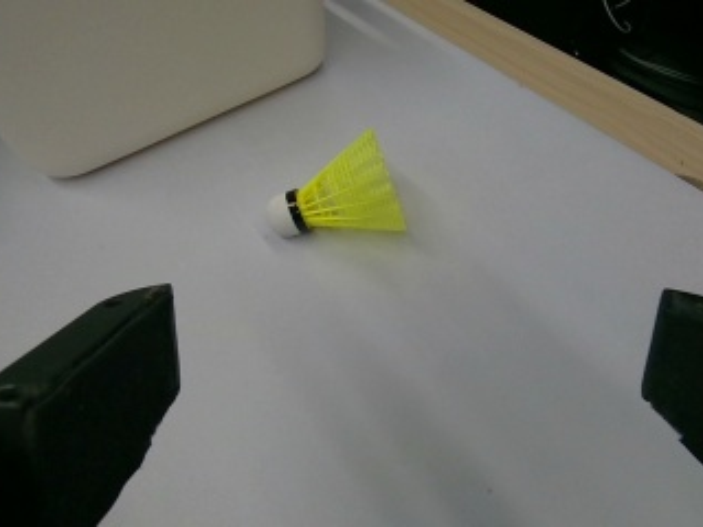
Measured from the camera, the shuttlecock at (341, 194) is 27 centimeters away.
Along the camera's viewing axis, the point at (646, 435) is 22 centimeters out.
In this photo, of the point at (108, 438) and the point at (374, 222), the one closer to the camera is the point at (108, 438).
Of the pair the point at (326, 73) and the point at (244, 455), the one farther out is the point at (326, 73).
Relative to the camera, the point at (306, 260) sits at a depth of 29 centimeters.
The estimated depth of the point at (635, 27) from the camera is 142 centimeters.
